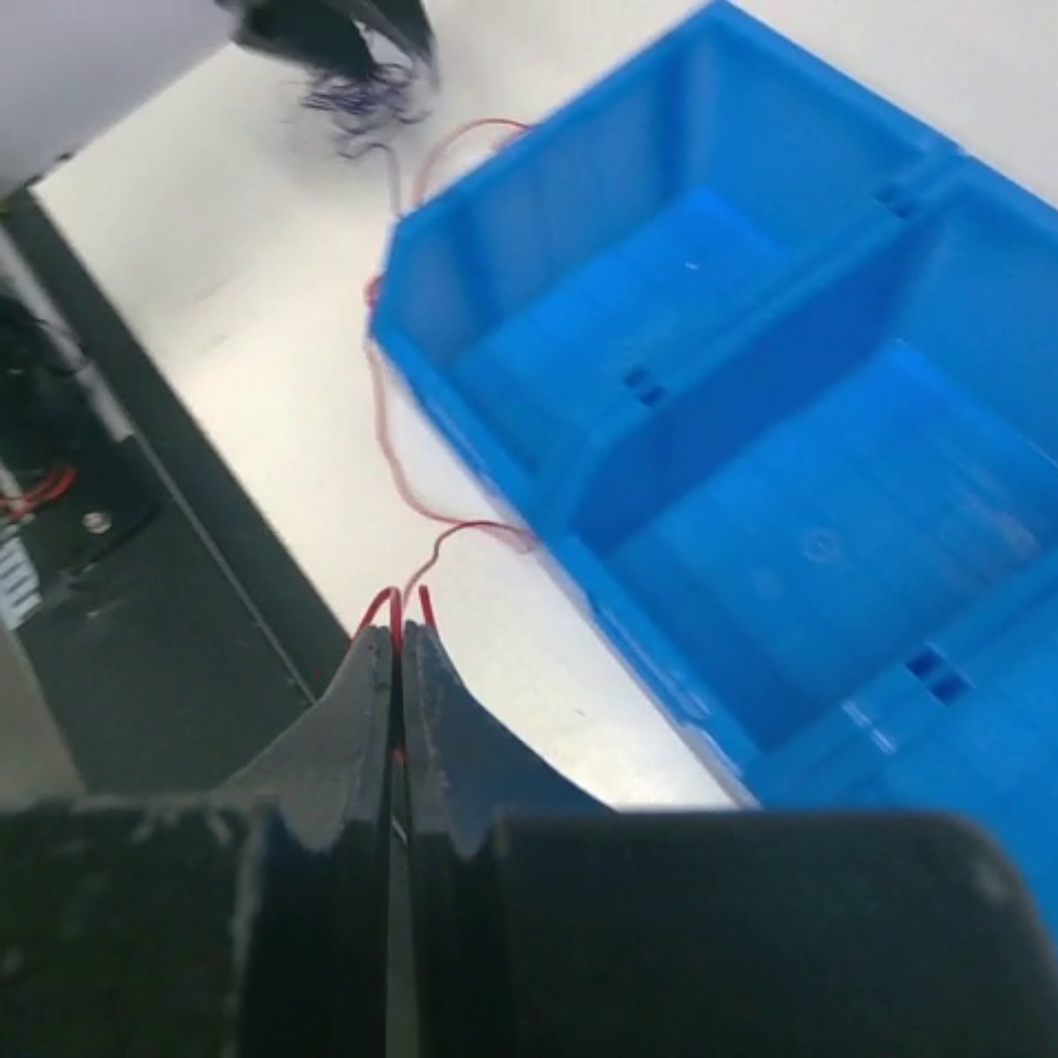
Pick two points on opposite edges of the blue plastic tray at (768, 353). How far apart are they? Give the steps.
Actual size ≈ 26.0 cm
Edges: (684, 730), (1035, 198)
Size in pixels = √((1035 − 684)² + (730 − 198)²) = 637 px
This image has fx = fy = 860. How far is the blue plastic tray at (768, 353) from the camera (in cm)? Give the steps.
Depth = focal length × actual size / size in pixels = 860 × 26.0 / 637 = 35.1 cm
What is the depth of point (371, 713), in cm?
10.2
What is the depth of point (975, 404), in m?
0.42
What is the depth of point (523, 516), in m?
0.41
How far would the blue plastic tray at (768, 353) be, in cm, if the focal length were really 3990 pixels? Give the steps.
Depth = focal length × actual size / size in pixels = 3990 × 26.0 / 637 = 162.9 cm
